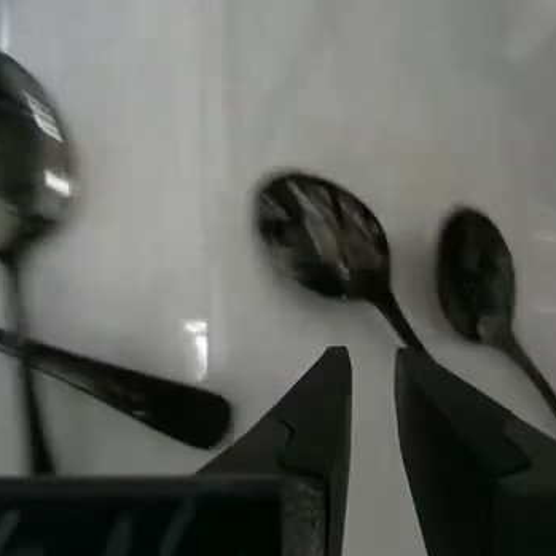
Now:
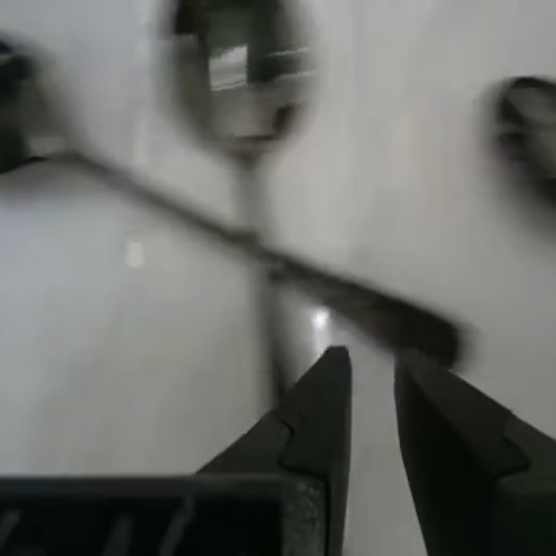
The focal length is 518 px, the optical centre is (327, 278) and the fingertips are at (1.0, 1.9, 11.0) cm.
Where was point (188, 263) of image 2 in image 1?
out of view
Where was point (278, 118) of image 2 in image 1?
[37, 220]
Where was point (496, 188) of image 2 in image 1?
[255, 274]
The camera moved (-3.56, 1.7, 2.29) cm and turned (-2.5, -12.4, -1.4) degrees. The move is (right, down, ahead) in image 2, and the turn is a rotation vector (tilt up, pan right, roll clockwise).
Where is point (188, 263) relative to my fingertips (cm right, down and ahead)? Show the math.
Match in image 1: out of view, so can't triangulate
Depth ≈ 13.5 cm
Right of the camera = (x − centre x) × depth / focal length = (188 − 327) × 13.5 / 518 = -3.6 cm
Down from the camera = (y − centre y) × depth / focal length = (263 − 278) × 13.5 / 518 = -0.4 cm
Offset = (right, down, depth) − fingertips = (-3.6, -0.4, 13.5) − (1.0, 1.9, 11.0) = (-4.6, -2.3, 2.5) cm
Between the fingers? no
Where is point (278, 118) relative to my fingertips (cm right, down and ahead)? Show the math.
Match in image 1: (37, 220)
Lens distortion: small
Corrected for the turn = (37, 220) rotated by (2.5, 12.4, 1.4) degrees = (171, 198)
Shift in x = 171 − 278 = -107 px
Pixels from centre = 171 − 327 = -156 px
Depth = (focal length × move right − pixels from centre × move ahead) / shift = (518 × (-3.56) − (-156) × 2.29) / (-107) = (-1844.08 − (-357.24)) / (-107) = -1486.84 / (-107) = 13.9 cm
Right of the camera = (x − centre x) × depth / focal length = (278 − 327) × 13.9 / 518 = -1.3 cm
Down from the camera = (y − centre y) × depth / focal length = (118 − 278) × 13.9 / 518 = -4.3 cm
Offset = (right, down, depth) − fingertips = (-1.3, -4.3, 13.9) − (1.0, 1.9, 11.0) = (-2.3, -6.2, 2.9) cm
Between the fingers? no
